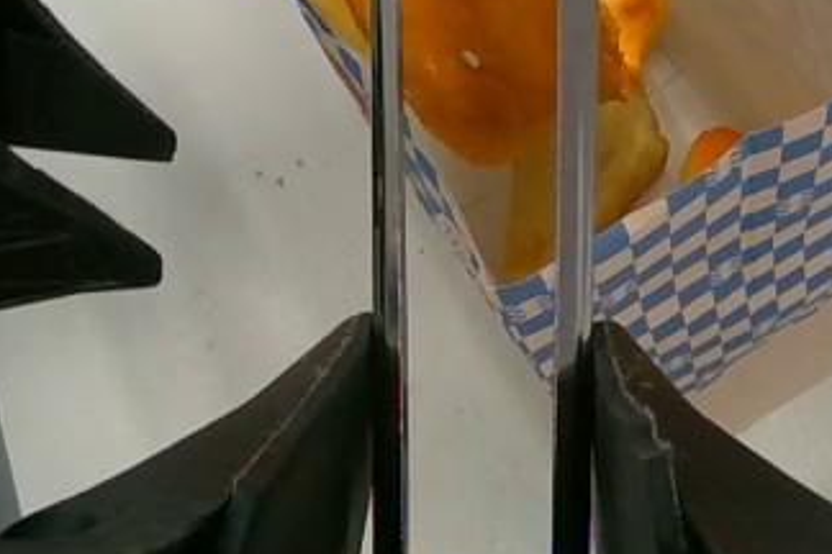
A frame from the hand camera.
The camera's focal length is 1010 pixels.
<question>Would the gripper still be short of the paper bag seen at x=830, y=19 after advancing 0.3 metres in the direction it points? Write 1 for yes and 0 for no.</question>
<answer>0</answer>
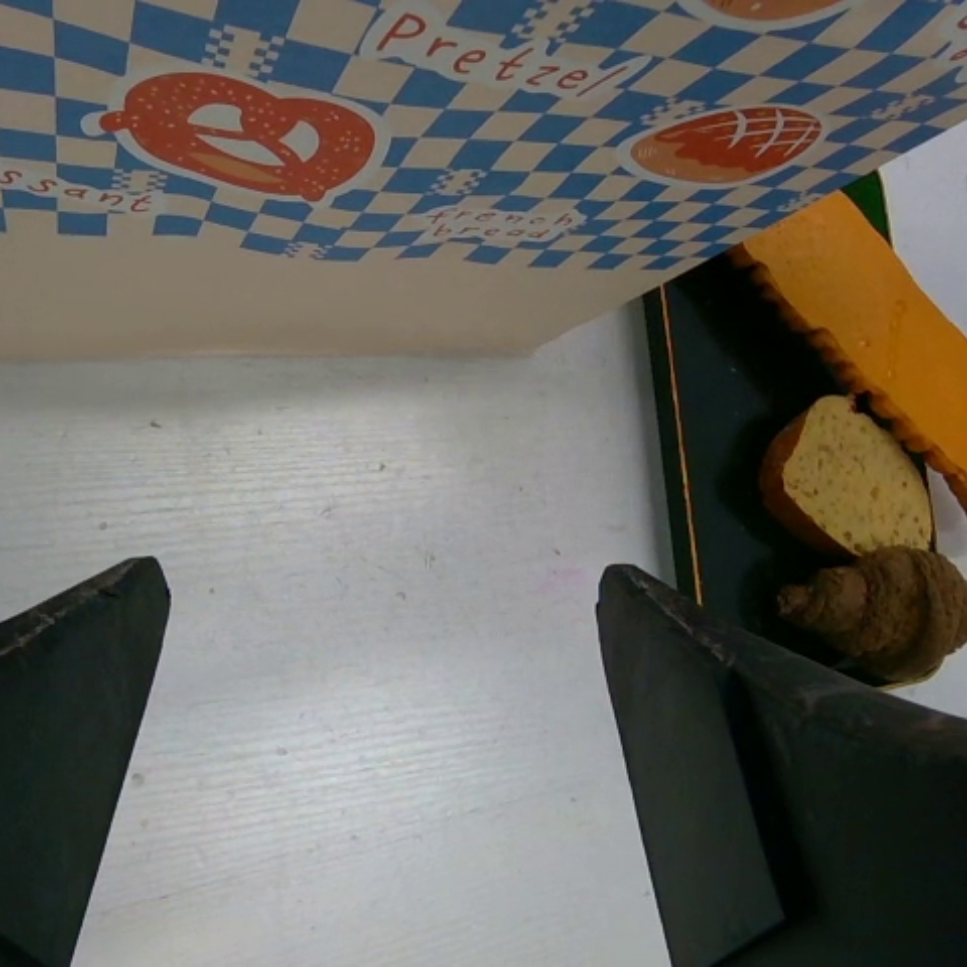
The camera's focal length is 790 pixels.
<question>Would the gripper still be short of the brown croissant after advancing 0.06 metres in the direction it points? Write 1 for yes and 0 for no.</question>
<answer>1</answer>
